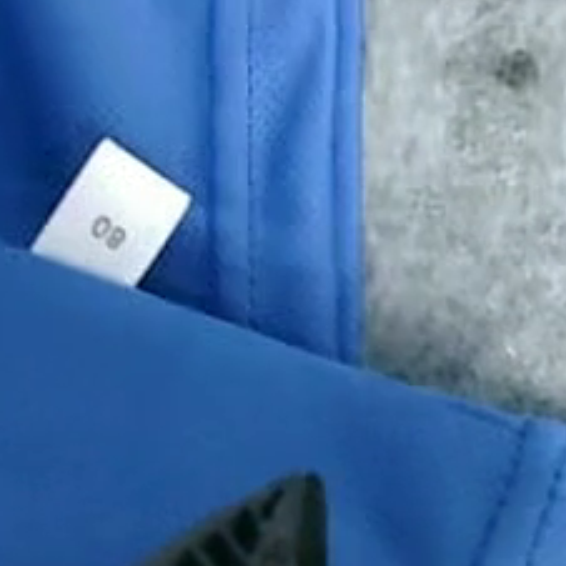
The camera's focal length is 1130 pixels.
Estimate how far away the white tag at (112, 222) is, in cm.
16.0
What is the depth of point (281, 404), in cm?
14.3
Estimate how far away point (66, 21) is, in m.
0.17
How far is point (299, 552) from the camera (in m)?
0.12
